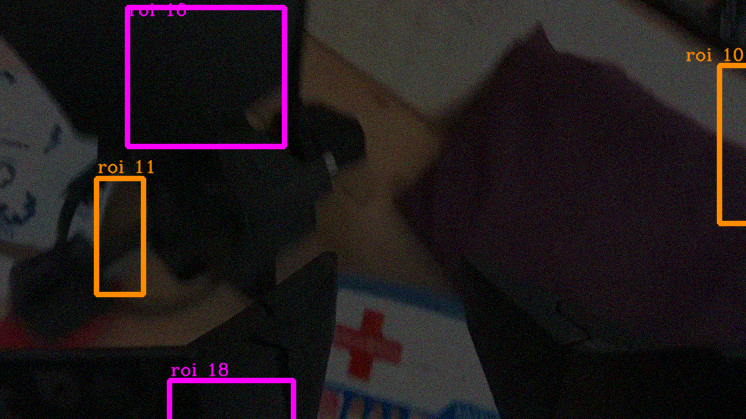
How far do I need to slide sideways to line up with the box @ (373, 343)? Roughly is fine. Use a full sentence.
Seen from the wrist camera, the box @ (373, 343) is offset from the fingertips by 1 cm to the left.
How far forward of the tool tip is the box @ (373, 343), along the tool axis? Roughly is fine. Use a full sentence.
Moving straight along its axis, the tool tip reaches the level of the box @ (373, 343) after 11 cm.
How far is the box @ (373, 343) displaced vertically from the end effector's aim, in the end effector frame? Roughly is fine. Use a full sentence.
The gripper's vertical error to the box @ (373, 343), expressed in its own frame, is 11 cm down.
